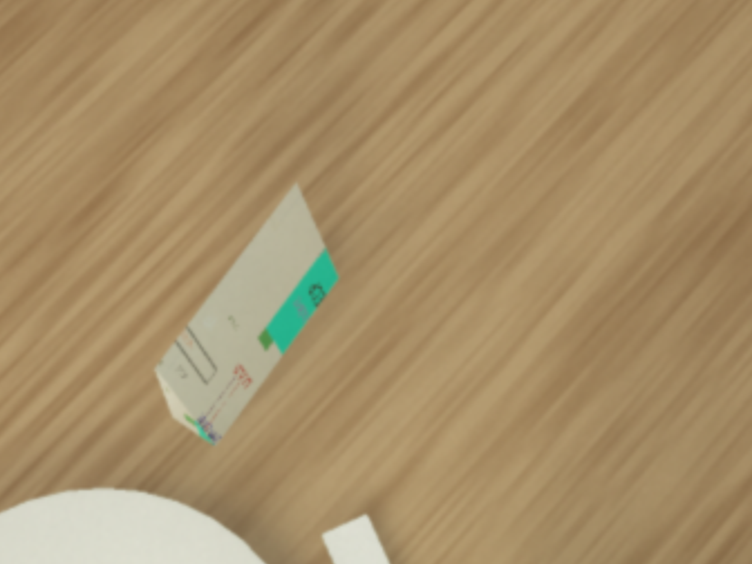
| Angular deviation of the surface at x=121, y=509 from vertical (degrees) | 75 |
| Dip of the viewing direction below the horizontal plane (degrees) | 72 |
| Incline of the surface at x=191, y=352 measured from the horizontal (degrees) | 75 |
